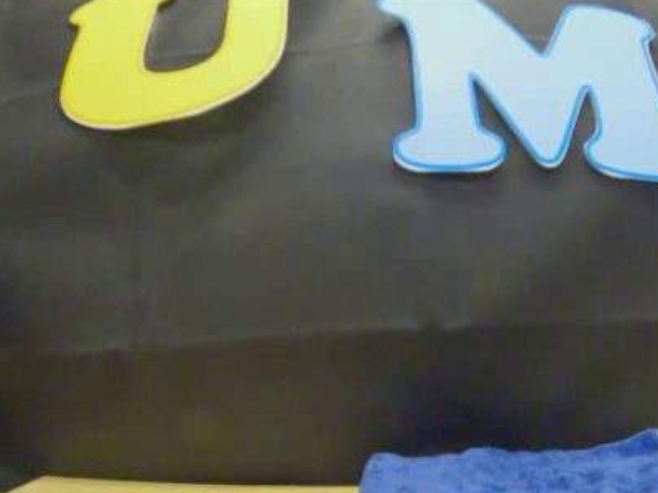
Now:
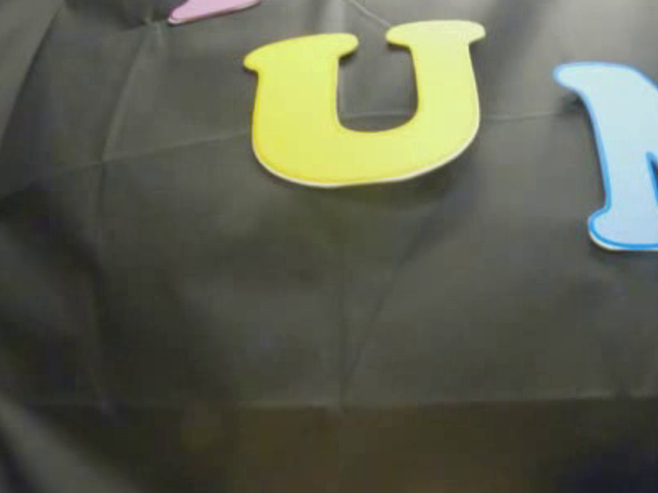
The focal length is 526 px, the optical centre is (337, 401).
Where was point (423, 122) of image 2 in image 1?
[225, 56]
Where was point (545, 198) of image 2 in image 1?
[353, 125]
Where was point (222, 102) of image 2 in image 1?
[45, 58]
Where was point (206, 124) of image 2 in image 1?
[25, 80]
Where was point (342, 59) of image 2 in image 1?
[162, 6]
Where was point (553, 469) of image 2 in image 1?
[364, 409]
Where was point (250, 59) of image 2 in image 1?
[76, 14]
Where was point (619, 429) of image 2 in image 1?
[430, 365]
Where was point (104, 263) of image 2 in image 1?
out of view
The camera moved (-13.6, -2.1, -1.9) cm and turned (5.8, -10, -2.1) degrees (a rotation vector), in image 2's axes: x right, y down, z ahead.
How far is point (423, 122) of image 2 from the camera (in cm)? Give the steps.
Match in image 1: (225, 56)
Lens distortion: too large to triangulate
Estimated depth ≈ 59.7 cm
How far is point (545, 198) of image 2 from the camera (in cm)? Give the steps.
Match in image 1: (353, 125)
Lens distortion: too large to triangulate
Estimated depth ≈ 57.6 cm
